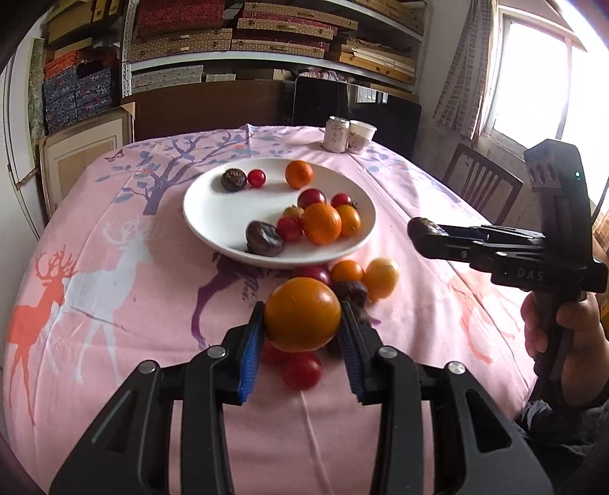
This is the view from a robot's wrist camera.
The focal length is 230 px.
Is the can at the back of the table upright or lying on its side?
upright
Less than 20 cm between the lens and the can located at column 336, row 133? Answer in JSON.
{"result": false}
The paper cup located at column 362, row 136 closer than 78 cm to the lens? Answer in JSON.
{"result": true}
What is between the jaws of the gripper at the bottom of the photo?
a round orange fruit
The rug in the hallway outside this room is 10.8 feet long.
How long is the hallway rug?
10.8 feet
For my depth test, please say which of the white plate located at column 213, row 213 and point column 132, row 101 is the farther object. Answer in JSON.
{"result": "point column 132, row 101"}
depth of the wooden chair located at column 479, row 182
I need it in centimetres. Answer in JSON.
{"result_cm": 76.8}
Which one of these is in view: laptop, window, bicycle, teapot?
window
